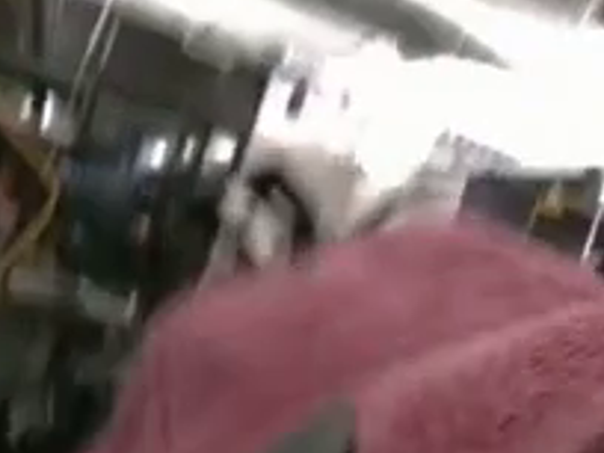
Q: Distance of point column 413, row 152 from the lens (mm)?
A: approximately 4876 millimetres
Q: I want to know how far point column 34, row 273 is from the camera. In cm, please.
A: approximately 358.3 centimetres
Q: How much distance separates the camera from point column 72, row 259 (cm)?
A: approximately 372.2 centimetres
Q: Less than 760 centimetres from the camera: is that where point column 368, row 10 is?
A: yes
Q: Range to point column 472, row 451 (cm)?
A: approximately 9.4 centimetres
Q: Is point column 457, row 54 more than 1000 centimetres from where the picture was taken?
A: no
